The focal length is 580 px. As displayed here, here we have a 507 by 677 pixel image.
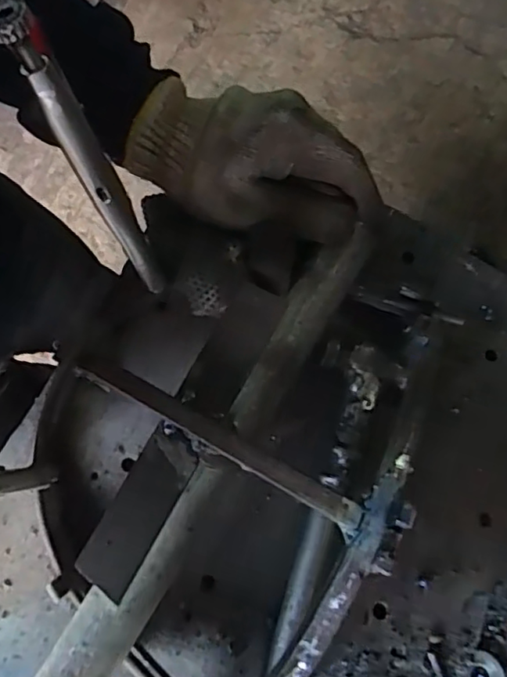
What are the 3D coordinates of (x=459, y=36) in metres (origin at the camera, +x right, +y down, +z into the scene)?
(0.502, -0.735, 1.346)

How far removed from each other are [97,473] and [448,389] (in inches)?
8.52

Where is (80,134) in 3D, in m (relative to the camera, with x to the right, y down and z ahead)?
(-0.071, -0.084, 0.229)

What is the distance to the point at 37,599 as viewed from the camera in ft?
1.093

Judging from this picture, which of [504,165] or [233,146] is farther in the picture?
[504,165]

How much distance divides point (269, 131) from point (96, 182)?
10.0 cm

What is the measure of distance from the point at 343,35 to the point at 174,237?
4.090 ft

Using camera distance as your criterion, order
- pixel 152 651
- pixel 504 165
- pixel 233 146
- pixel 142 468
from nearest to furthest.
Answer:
pixel 142 468
pixel 233 146
pixel 152 651
pixel 504 165

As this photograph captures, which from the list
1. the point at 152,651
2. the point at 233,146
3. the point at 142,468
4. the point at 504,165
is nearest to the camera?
the point at 142,468

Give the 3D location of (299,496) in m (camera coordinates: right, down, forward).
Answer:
(0.018, 0.061, 0.234)

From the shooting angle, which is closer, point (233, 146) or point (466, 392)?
point (233, 146)

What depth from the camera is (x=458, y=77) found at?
1.344 m

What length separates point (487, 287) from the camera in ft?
1.209

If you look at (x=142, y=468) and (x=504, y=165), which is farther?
(x=504, y=165)

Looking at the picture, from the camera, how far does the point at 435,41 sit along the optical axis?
4.456ft

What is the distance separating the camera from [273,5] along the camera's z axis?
138.3cm

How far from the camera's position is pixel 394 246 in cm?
37.2

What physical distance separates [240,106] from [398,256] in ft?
0.468

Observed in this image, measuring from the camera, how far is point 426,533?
345mm

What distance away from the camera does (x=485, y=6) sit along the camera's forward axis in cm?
144.2

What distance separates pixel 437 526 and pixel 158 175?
258 millimetres

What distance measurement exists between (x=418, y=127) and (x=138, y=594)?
49.98 inches

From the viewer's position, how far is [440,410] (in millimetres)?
358
